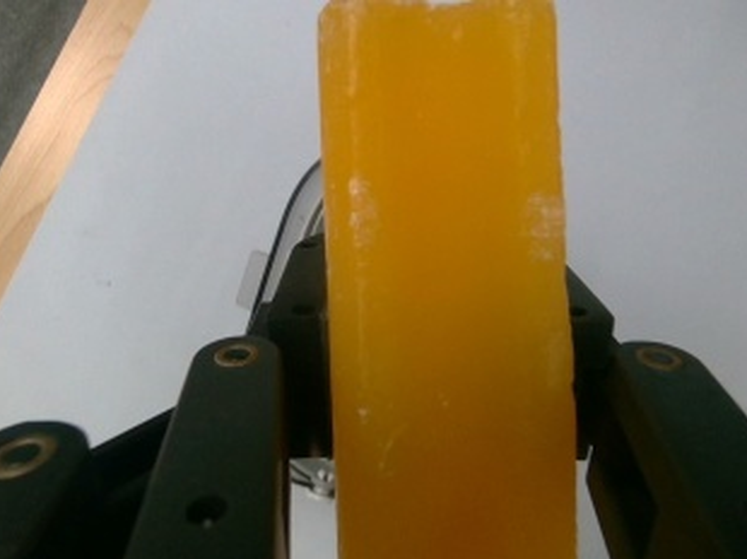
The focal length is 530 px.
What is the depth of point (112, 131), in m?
0.279
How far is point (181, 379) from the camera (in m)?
0.247
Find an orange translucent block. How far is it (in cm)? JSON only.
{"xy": [437, 68], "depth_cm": 7.5}
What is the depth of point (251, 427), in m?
0.063
